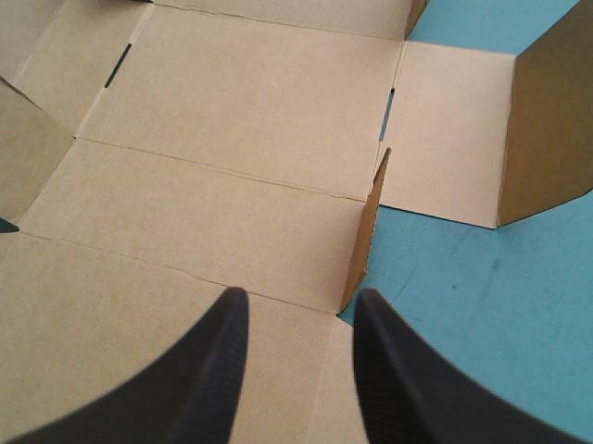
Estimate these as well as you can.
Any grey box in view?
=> No.
